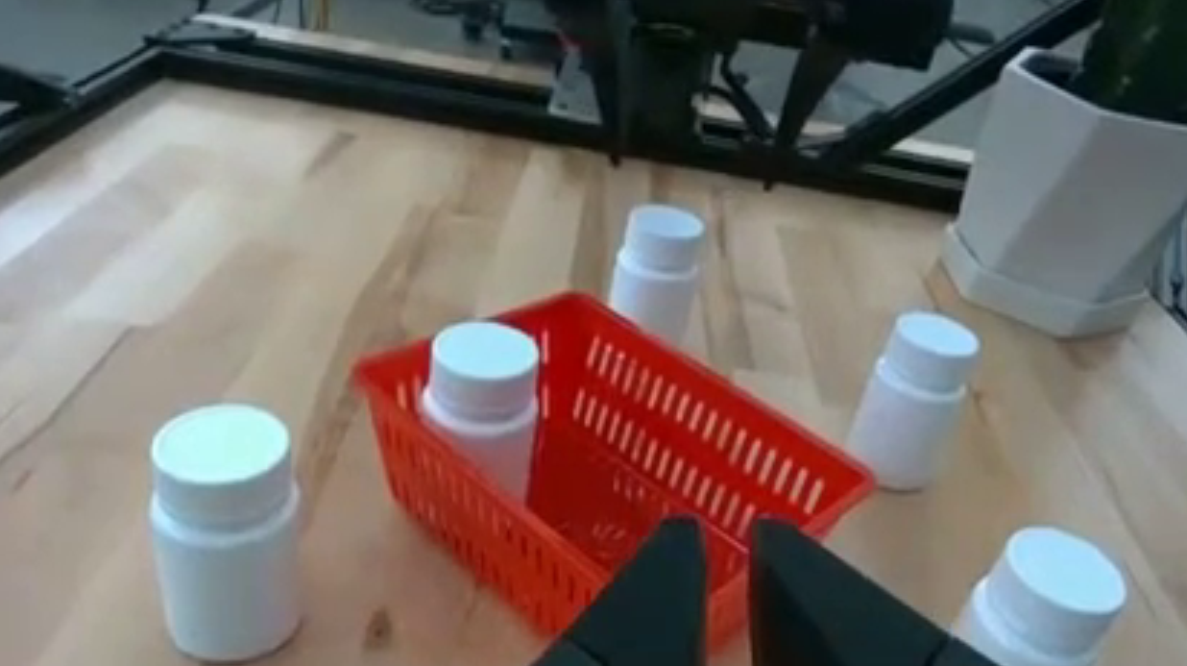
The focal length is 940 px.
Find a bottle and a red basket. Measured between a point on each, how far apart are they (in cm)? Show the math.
Bottle: pixel (223, 485), depth ~ 24.3 cm
Red basket: pixel (658, 442), depth ~ 37.5 cm
Gap in the image plane ~ 11.6 cm
Depth gap = 37.5 - 24.3 = 13.2 cm
Distance = sqrt(gap in the image plane**2 + depth gap**2) = sqrt(11.6**2 + 13.2**2) = 17.6 cm
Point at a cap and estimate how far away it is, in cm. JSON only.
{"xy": [1055, 578], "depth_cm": 27.1}
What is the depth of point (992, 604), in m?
0.280
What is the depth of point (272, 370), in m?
0.405
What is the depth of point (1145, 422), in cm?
50.2
